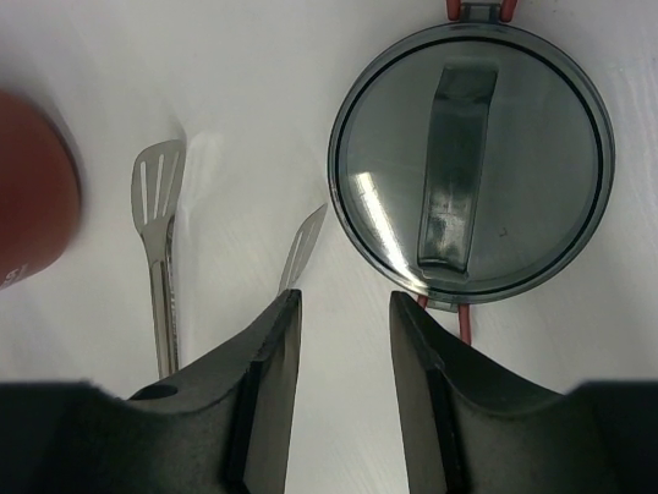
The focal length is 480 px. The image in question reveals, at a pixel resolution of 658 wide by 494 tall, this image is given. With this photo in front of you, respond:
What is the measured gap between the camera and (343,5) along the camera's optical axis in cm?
24.2

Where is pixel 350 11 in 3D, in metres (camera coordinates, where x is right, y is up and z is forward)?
(0.011, 0.121, 0.242)

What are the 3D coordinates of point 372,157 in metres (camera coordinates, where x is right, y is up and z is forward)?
(0.023, 0.048, 0.254)

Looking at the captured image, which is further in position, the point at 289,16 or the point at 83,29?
the point at 83,29

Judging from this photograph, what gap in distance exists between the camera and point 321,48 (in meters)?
0.254

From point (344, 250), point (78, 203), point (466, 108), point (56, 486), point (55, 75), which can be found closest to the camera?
point (56, 486)

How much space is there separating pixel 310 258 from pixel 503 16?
0.559ft

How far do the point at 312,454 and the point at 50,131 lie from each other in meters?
0.294

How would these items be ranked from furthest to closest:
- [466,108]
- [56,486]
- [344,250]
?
[344,250], [466,108], [56,486]

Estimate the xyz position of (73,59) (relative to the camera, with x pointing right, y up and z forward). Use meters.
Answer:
(-0.165, 0.122, 0.313)

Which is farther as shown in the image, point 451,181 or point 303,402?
point 303,402

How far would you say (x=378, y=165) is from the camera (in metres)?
0.255

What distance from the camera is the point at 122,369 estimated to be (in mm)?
405

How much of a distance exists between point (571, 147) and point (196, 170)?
0.718ft

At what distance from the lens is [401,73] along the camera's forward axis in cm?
23.4

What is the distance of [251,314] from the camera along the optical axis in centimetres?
33.5

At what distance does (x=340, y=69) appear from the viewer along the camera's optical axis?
0.254m

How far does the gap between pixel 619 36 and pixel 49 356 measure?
482 millimetres

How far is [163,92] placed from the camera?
0.977ft

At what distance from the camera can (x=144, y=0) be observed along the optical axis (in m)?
0.280

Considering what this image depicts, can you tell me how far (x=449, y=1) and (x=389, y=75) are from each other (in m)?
0.043

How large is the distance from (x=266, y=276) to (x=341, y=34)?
0.514 feet

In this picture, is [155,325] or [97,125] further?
[155,325]
